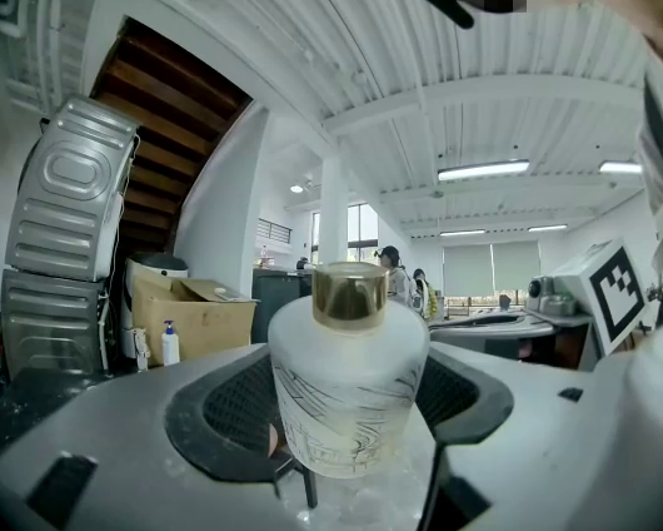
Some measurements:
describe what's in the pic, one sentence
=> A frosted bottle stands close to the camera in a white-walled room with a metal ceiling, with an open cardboard box, stacked grey machines and a wooden staircase on the left, and people in the background.
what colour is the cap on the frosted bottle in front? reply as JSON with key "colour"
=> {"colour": "gold"}
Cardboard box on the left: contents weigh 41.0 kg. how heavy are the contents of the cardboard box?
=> 41.0 kg
Distance of the surface at (299, 376) from camera < 3.6 centimetres? Answer yes or no.
=> No
Using depth, how far is the surface at (299, 376) from the bottle at (347, 388)?
=> 2.1 centimetres
What depth would a depth sensor at the camera report for the bottle at (347, 388)?
=> 6.8 centimetres
